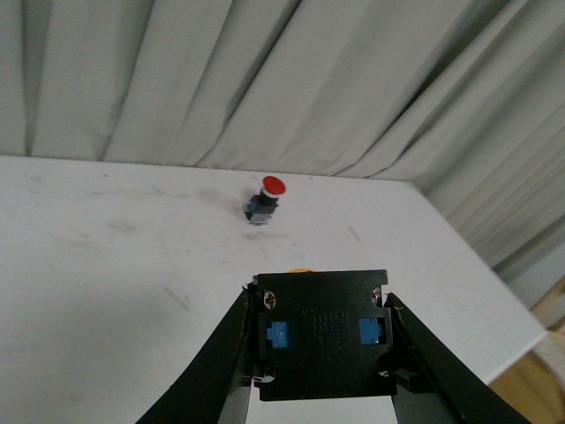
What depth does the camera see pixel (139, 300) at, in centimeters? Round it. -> Maybe 38 cm.
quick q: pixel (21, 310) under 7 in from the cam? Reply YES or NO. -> NO
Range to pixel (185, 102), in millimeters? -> Roughly 446 mm.
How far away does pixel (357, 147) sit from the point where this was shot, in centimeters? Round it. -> Approximately 72 cm.
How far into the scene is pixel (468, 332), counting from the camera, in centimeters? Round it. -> 62 cm, roughly.
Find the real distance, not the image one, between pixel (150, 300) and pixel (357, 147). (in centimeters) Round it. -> About 51 cm, straight-line.
